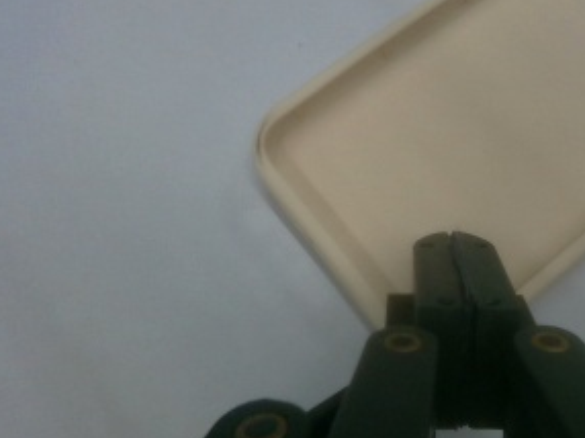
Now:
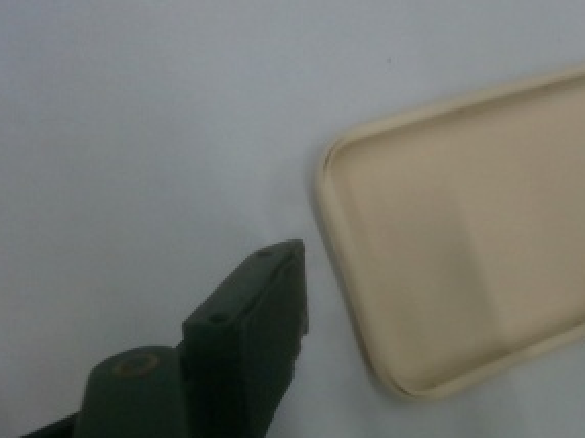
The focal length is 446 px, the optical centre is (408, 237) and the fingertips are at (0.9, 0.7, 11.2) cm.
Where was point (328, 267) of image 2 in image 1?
[305, 256]
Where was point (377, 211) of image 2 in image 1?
[336, 182]
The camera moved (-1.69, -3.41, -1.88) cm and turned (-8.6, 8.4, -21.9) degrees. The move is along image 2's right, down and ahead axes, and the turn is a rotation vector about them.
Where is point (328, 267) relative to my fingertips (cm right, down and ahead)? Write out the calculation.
In image 1: (305, 256)
Lens distortion: small
Without the rotation = (305, 256) rotated by (8.6, -8.4, 21.9) degrees = (246, 135)
Shift in y = 135 - 267 = -132 px
Pixels from centre = 135 - 237 = -102 px
Depth = (focal length × move down - pixels from centre × move ahead) / shift = (446 × (-3.41) - (-102) × (-1.88)) / (-132) = (-1520.86 - 191.76) / (-132) = -1712.62 / (-132) = 13.0 cm
Right of the camera = (x - centre x) × depth / focal length = (328 - 408) × 13.0 / 446 = -2.3 cm
Down from the camera = (y - centre y) × depth / focal length = (267 - 237) × 13.0 / 446 = 0.9 cm
Offset = (right, down, depth) - fingertips = (-2.3, 0.9, 13.0) - (0.9, 0.7, 11.2) = (-3.2, 0.2, 1.8) cm
Would closing now pinch that exact spot? no
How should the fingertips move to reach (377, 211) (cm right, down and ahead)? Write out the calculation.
In image 1: (336, 182)
Lens distortion: small
Without the rotation = (336, 182) rotated by (8.6, -8.4, 21.9) degrees = (306, 73)
Shift in y = 73 - 211 = -138 px
Pixels from centre = 73 - 237 = -164 px
Depth = (focal length × move down - pixels from centre × move ahead) / shift = (446 × (-3.41) - (-164) × (-1.88)) / (-138) = (-1520.86 - 308.32) / (-138) = -1829.18 / (-138) = 13.3 cm
Right of the camera = (x - centre x) × depth / focal length = (377 - 408) × 13.3 / 446 = -0.9 cm
Down from the camera = (y - centre y) × depth / focal length = (211 - 237) × 13.3 / 446 = -0.8 cm
Offset = (right, down, depth) - fingertips = (-0.9, -0.8, 13.3) - (0.9, 0.7, 11.2) = (-1.8, -1.5, 2.1) cm
Would closing now pinch that exact spot? no
